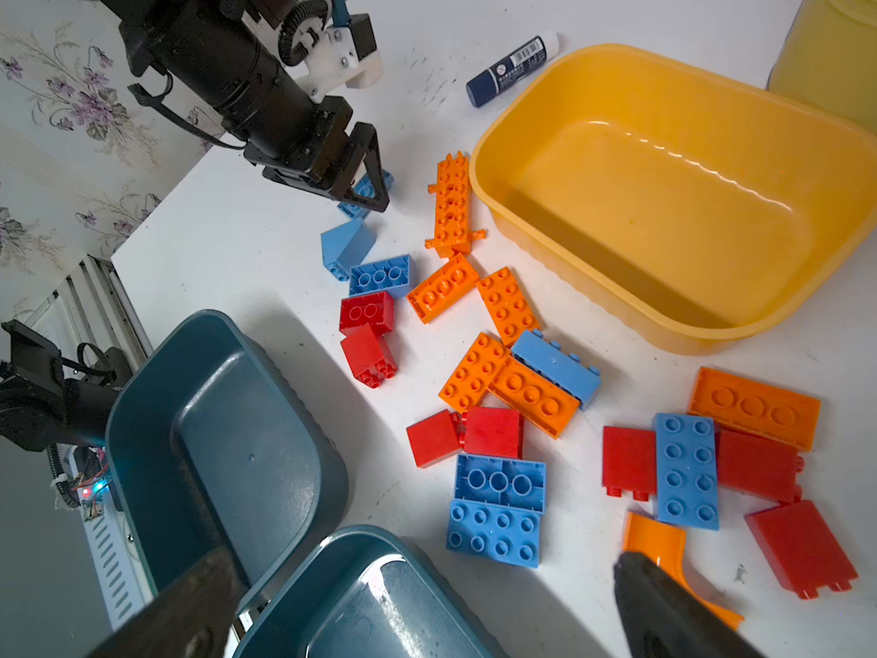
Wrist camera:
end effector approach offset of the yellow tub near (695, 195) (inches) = 11
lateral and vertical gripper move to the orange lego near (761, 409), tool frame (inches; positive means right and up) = [9, -2]
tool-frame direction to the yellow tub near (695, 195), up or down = up
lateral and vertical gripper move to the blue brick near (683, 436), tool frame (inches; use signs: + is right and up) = [7, -3]
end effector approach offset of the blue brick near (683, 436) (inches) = 5
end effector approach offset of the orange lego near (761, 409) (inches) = 6
